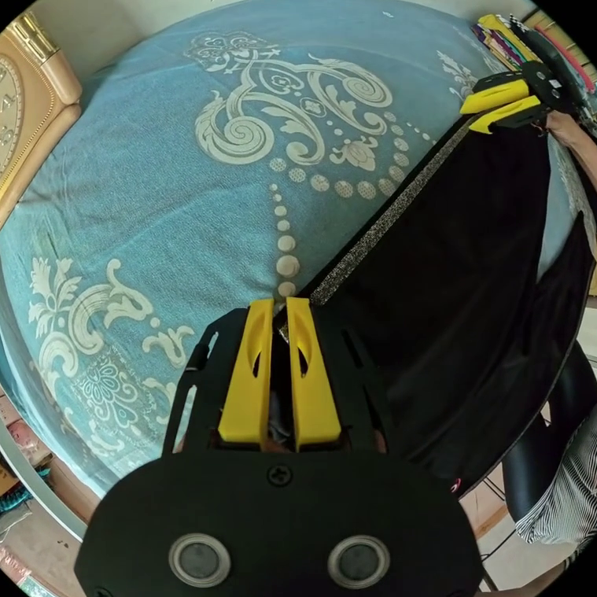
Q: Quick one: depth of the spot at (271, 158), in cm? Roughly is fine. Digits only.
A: 20
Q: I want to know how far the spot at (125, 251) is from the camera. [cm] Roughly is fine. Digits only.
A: 19
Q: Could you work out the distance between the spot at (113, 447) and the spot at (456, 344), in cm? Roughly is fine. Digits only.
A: 47
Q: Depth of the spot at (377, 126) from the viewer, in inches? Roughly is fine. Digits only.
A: 8
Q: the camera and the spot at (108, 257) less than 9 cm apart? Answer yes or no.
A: No
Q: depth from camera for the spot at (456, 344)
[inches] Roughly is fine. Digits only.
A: 9
